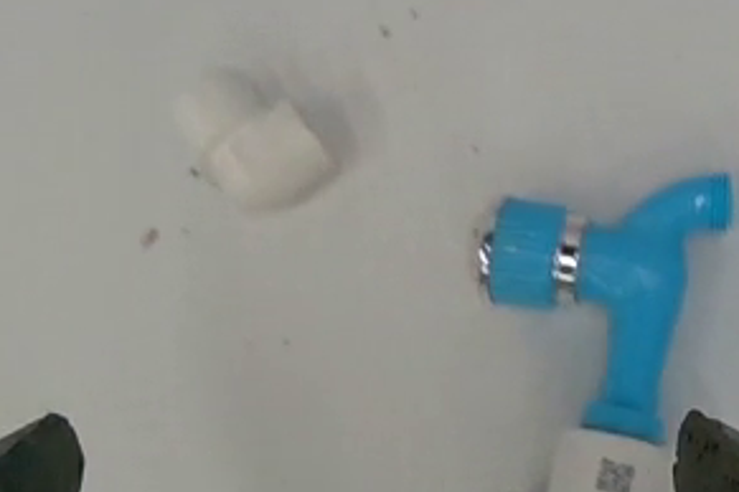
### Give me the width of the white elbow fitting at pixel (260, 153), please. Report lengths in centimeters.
Roughly 5.7 cm.

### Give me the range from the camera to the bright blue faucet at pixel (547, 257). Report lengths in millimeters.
Roughly 330 mm.

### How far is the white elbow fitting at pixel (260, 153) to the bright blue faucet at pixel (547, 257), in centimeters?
12.2 cm

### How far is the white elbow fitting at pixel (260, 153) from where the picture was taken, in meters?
About 0.381 m.

